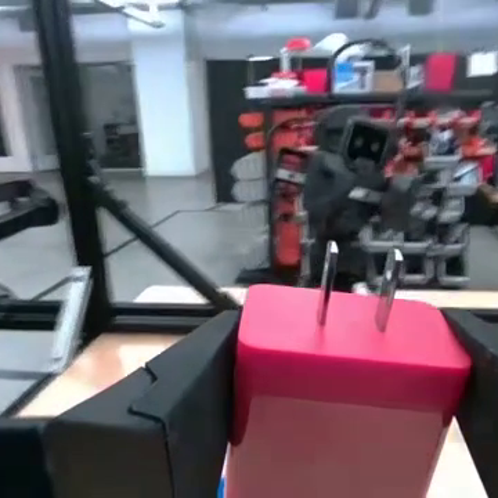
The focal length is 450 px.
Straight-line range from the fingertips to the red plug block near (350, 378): 0.027 m.
